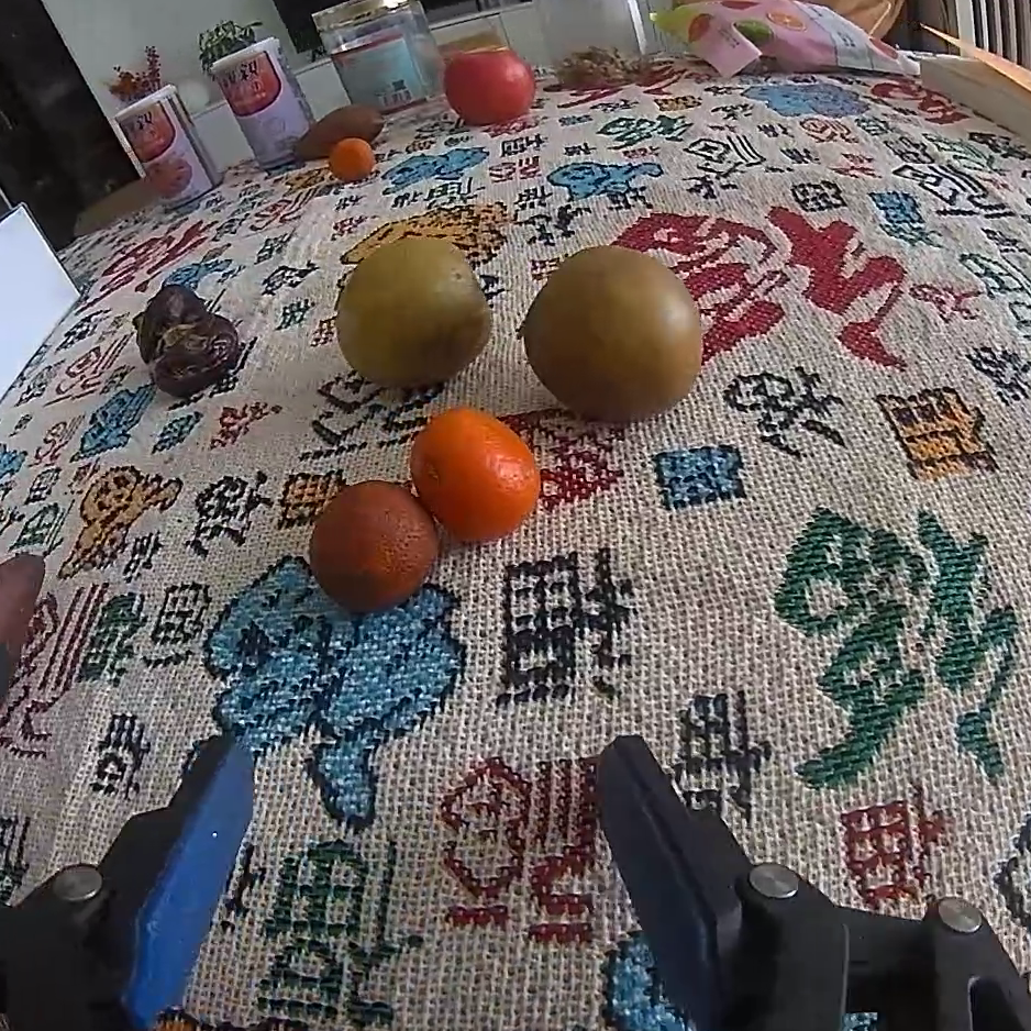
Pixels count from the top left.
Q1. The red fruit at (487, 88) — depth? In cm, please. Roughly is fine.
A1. The camera is 39cm from the red fruit at (487, 88).

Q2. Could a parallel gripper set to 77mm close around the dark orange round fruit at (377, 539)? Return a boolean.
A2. True

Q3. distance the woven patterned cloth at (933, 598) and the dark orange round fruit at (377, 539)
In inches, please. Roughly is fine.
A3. 5in

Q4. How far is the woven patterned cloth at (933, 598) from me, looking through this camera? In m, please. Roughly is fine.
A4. Its depth is about 0.12m.

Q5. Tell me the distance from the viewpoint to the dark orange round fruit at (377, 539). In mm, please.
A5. 152mm or so.

